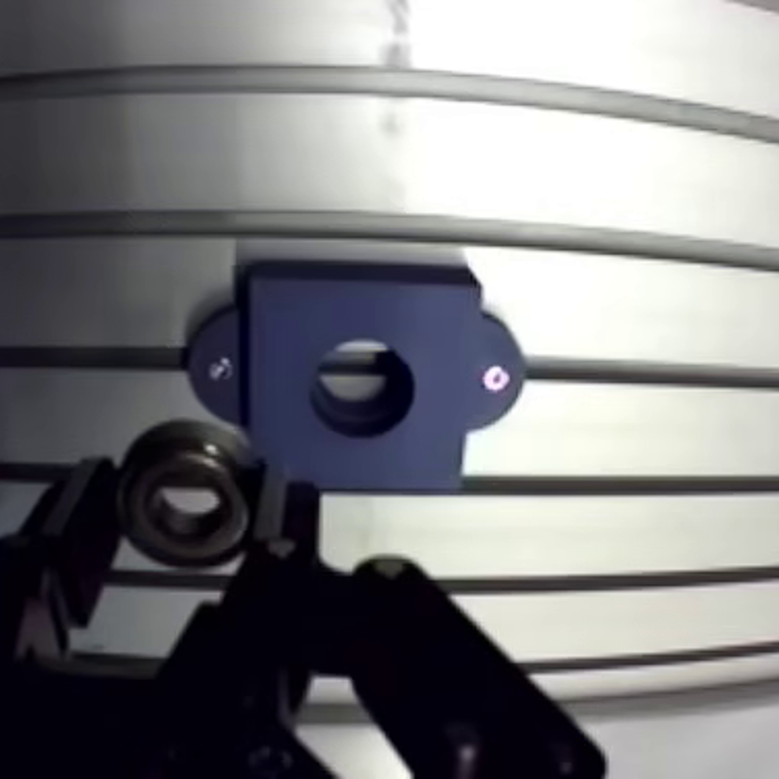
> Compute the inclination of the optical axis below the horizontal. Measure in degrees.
66 degrees
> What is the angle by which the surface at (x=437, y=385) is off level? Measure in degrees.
3 degrees
